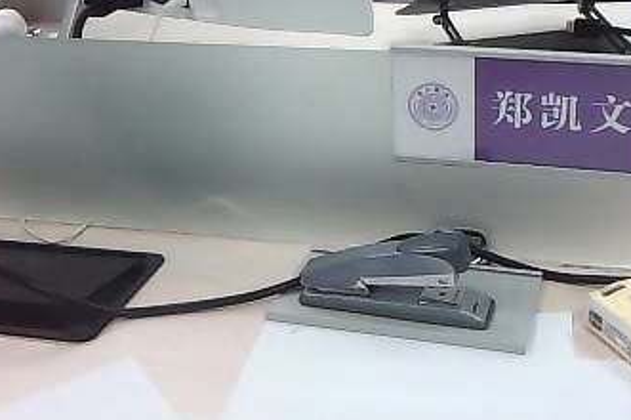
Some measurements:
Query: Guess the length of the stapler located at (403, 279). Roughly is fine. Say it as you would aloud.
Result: Eleven centimetres.
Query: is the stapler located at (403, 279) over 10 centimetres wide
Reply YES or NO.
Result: NO.
